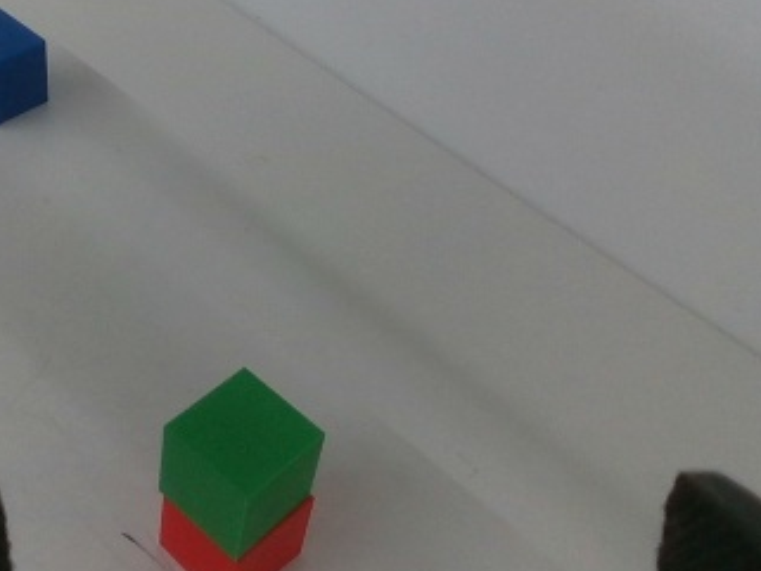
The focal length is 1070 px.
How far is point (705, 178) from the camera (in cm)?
64.8
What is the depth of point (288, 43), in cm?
85.3
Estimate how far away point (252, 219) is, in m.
0.70
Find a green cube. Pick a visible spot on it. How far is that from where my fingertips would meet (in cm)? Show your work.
Where the fingertips would meet: pixel (332, 549), depth ≈ 11.9 cm
Green cube: pixel (242, 446), depth ≈ 44.4 cm
Forward = object depth − fingertip depth = 44.4 − 11.9 = 32.5 cm
Right of the fingertips ≈ -1.7 cm
Down from the fingertips ≈ 4.5 cm
Straight-line distance = √(forward² + right² + down²) = √(32.5² + (-1.7)² + 4.5²) = 32.9 cm
